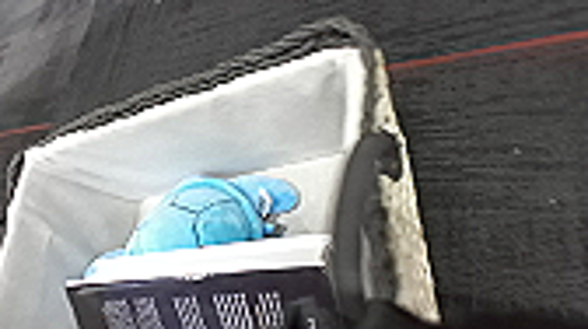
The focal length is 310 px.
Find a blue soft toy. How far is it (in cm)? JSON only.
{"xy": [211, 215], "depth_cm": 31.0}
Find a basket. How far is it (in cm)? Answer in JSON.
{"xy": [218, 131], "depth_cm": 29.3}
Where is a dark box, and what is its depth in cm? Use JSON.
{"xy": [194, 299], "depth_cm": 22.4}
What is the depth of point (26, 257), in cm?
31.3
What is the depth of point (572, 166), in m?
0.255
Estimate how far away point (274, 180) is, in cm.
35.1
